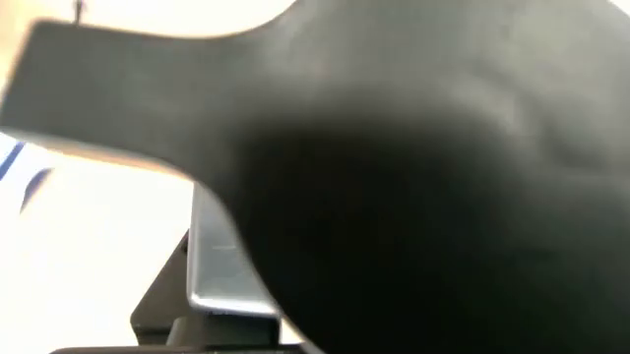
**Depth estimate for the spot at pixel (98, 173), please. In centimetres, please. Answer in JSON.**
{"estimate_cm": 33.3}

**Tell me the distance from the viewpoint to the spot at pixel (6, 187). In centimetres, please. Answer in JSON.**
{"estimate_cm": 27.6}

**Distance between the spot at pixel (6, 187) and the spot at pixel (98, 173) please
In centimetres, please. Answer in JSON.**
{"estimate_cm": 7.3}

